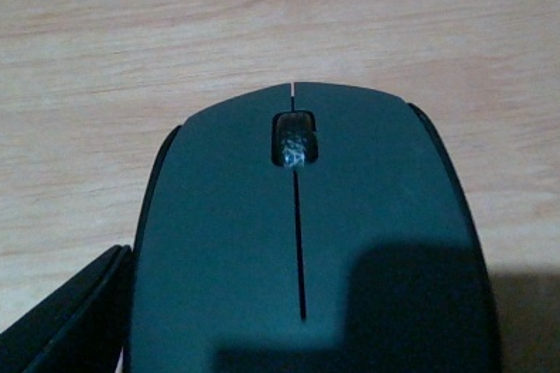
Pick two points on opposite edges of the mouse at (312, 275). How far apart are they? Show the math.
Real size ≈ 5.5 cm
Endpoints: (133, 275), (487, 275)
Size in the image = 487 − 133 = 354 px
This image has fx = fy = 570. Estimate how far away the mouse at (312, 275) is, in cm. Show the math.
Distance = focal length × real size / size in the image = 570 × 5.5 / 354 = 8.9 cm
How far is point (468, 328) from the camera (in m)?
0.079
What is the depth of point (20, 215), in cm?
12.5
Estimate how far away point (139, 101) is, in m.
0.140
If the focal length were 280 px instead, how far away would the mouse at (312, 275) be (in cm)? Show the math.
Distance = focal length × real size / size in the image = 280 × 5.5 / 354 = 4.4 cm
